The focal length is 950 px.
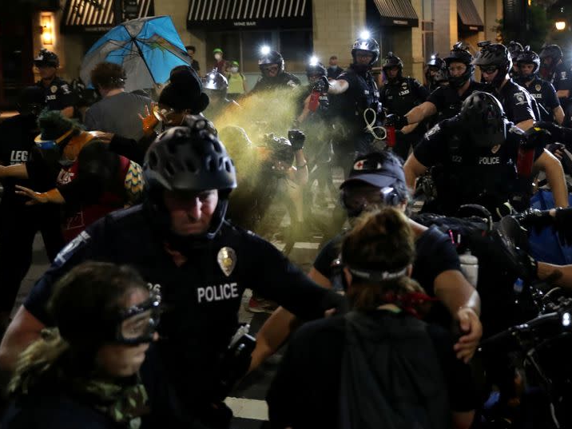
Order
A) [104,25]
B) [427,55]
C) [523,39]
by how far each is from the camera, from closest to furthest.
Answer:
[523,39] < [104,25] < [427,55]

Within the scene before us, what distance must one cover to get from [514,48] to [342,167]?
342 centimetres

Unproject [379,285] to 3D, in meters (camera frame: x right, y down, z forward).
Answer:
(0.27, 0.21, 2.77)

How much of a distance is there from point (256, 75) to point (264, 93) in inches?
756

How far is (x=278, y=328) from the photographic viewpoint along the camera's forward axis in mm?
3477

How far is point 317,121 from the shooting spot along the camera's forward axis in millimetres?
11748

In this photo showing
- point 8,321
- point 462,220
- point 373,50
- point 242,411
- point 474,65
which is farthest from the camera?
point 373,50

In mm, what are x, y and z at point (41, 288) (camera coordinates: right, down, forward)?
(-764, 233, 2982)

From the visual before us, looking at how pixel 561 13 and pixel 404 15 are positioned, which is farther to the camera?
pixel 561 13

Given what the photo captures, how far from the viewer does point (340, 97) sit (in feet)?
37.2

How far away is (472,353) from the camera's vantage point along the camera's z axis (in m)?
2.88

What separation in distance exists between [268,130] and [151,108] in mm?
3127

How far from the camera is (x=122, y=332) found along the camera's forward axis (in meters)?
2.41

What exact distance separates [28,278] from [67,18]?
23.0 metres

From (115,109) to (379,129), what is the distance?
15.4 ft

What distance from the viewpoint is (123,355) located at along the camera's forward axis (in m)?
2.42

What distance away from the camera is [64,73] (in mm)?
31078

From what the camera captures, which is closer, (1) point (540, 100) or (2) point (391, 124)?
(2) point (391, 124)

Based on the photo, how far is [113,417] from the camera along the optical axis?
7.83 feet

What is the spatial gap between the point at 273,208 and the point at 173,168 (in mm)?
7856

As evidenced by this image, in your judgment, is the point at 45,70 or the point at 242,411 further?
the point at 45,70

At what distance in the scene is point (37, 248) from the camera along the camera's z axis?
10.9 meters

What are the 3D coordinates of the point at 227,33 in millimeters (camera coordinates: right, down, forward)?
(-1915, -5888, 31040)
